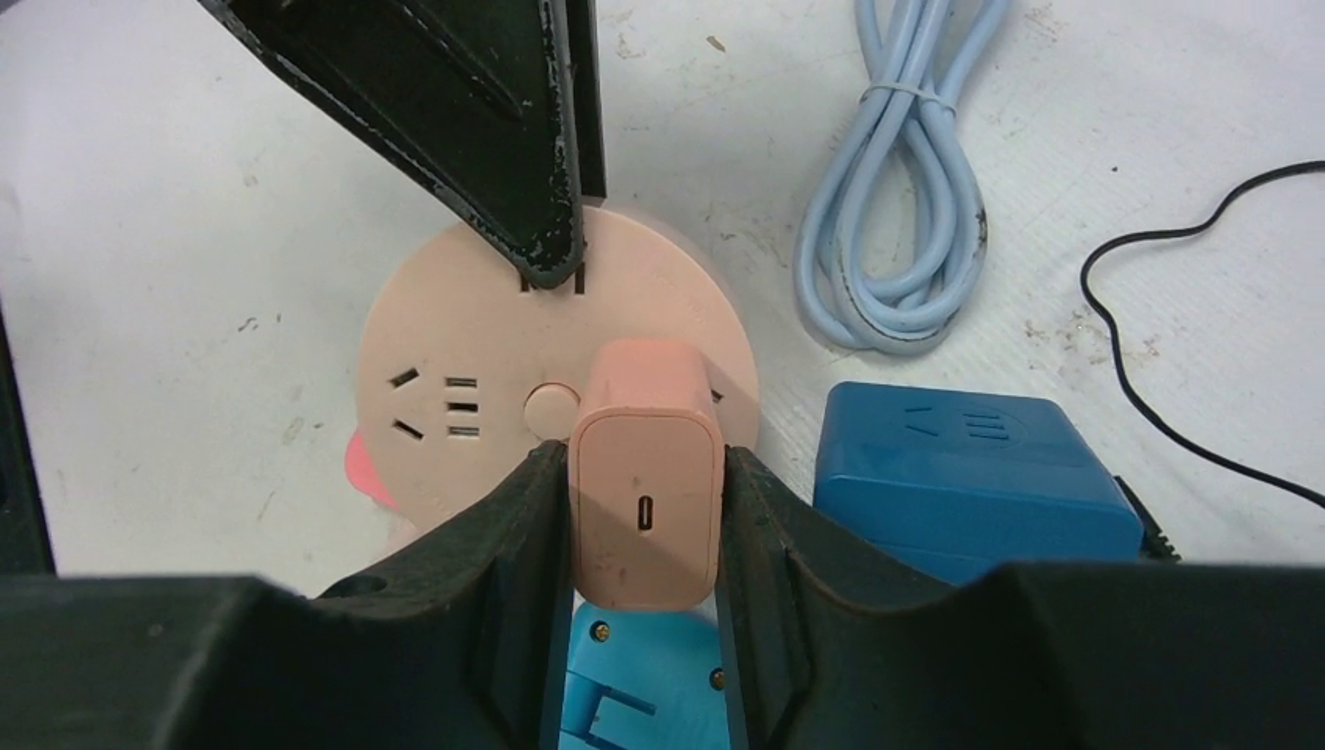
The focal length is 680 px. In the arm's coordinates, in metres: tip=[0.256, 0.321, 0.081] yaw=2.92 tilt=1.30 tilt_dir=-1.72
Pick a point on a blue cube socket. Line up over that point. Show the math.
Blue cube socket: pixel (963, 477)
Going straight down, the gripper lands at: (643, 456)
Offset right in the picture ~ 0.066 m
Offset up in the picture ~ -0.009 m
Picture right, in the arm's axes = (cos(yaw), sin(yaw)) = (cos(2.92), sin(2.92)) = (-0.976, 0.220)
Picture up, in the arm's axes = (-sin(yaw), cos(yaw)) = (-0.220, -0.976)
Move = offset right * picture right + offset up * picture up = 0.066 * (-0.976, 0.220) + (-0.009) * (-0.220, -0.976) = (-0.062, 0.023) m
Target = tip + move = (0.256, 0.321) + (-0.062, 0.023) = (0.194, 0.344) m
Length of the move = sqrt((-0.062)**2 + 0.023**2) = 0.066 m
Lined up already (within 0.02 m)? 0.066 >= 0.02, so no
